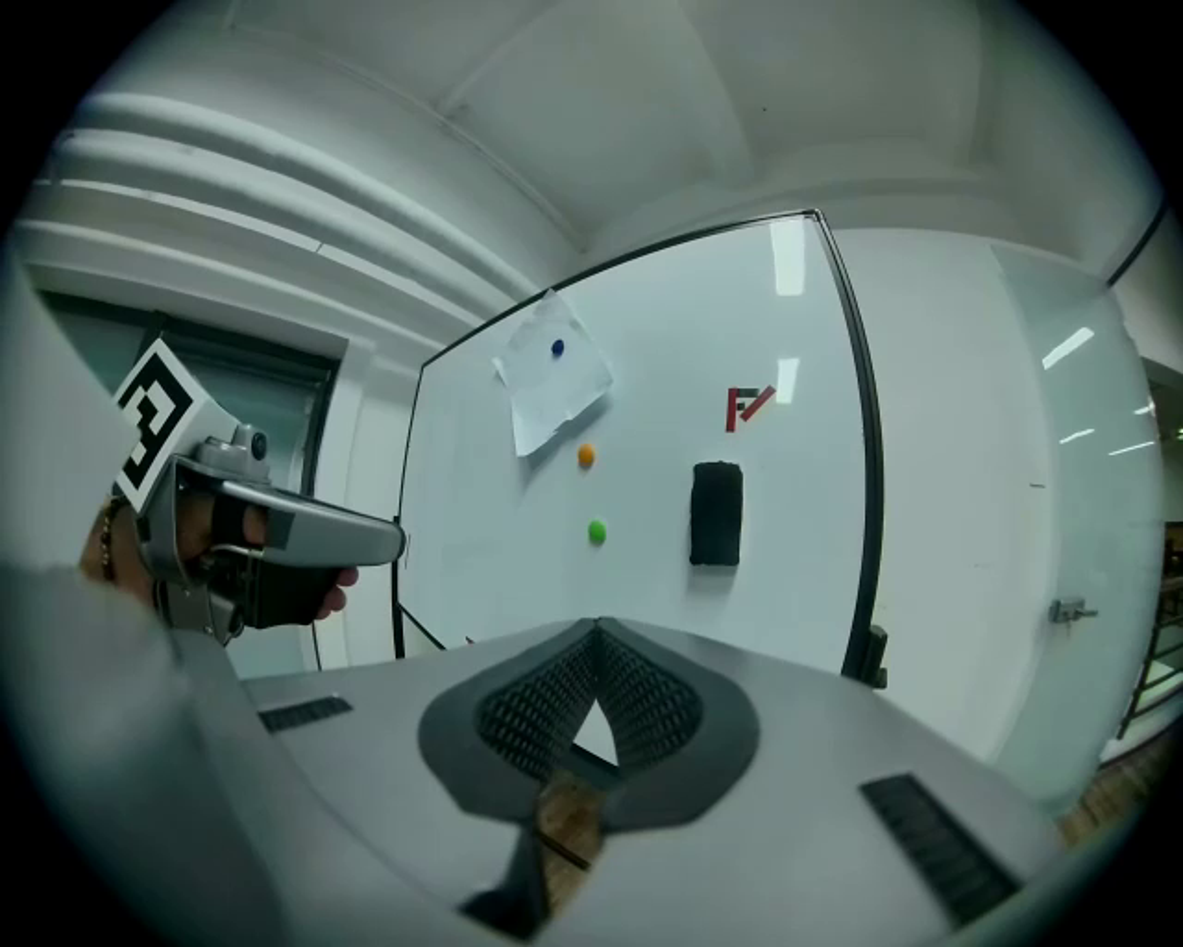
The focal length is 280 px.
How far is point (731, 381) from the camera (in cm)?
32.3
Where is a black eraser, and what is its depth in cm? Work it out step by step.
Position in the image: (716, 494)
Opposite edges: (716, 463), (716, 565)
Size in pixels = 565 - 463 = 102 px
Physical size ≈ 11.1 cm
Depth = focal length × physical size / size in pixels = 280 × 11.1 / 102 = 30.5 cm
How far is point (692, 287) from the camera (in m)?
0.36
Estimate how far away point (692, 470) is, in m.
0.34
